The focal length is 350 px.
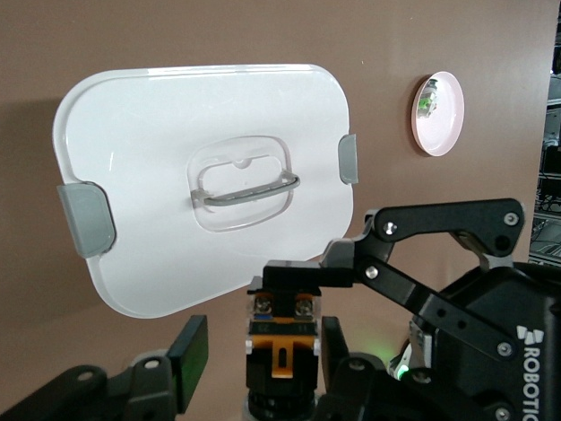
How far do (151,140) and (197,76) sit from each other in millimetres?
76

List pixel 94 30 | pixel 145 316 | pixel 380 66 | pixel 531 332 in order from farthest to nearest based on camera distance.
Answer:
1. pixel 380 66
2. pixel 94 30
3. pixel 145 316
4. pixel 531 332

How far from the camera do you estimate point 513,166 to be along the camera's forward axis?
42.01 inches

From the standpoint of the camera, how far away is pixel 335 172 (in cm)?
44.6

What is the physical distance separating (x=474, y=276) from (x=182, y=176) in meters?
0.268

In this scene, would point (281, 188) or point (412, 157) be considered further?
point (412, 157)

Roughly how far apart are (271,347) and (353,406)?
0.064 m

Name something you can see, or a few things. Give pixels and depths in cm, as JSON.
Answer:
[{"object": "switch", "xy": [282, 340], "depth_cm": 14.5}, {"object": "box", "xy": [158, 173], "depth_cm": 32.4}]

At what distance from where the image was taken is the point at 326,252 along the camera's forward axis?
152mm

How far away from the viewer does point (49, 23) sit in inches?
15.12

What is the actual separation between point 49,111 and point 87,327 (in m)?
0.273

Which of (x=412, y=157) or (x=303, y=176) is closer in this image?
(x=303, y=176)

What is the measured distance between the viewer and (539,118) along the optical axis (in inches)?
43.92

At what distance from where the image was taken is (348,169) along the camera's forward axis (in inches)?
17.88

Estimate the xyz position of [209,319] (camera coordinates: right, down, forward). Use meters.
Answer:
(-0.114, 0.174, 0.557)

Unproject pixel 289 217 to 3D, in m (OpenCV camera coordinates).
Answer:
(0.011, 0.009, 0.419)

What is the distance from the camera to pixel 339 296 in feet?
2.357

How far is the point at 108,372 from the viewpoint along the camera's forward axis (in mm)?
482
